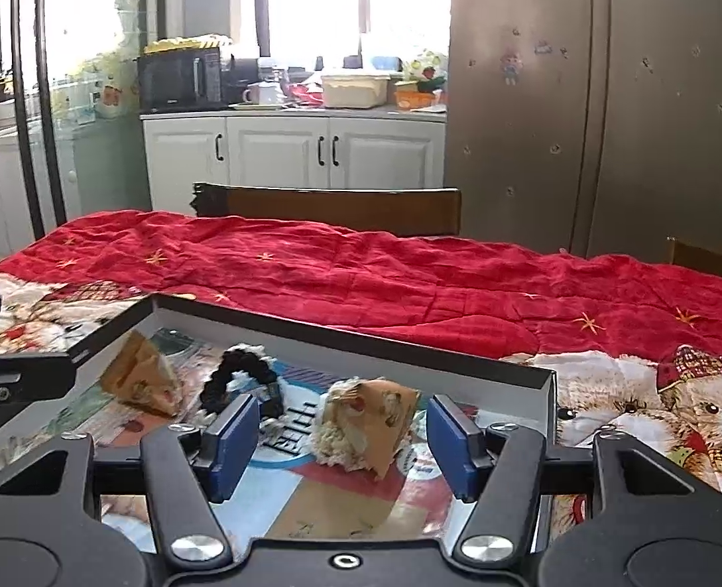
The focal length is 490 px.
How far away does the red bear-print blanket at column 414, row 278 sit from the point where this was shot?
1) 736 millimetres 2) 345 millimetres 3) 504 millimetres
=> 3
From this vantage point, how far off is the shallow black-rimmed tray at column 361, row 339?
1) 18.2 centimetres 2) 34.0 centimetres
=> 2
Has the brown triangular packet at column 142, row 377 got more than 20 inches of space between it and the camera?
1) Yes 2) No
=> 2
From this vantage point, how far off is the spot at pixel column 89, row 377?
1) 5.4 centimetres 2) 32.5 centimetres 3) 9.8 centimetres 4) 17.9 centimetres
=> 2
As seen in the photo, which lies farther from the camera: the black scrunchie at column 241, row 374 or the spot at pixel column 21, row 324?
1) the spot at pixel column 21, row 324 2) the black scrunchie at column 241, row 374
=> 1
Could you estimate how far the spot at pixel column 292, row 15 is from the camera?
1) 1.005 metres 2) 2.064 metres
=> 2
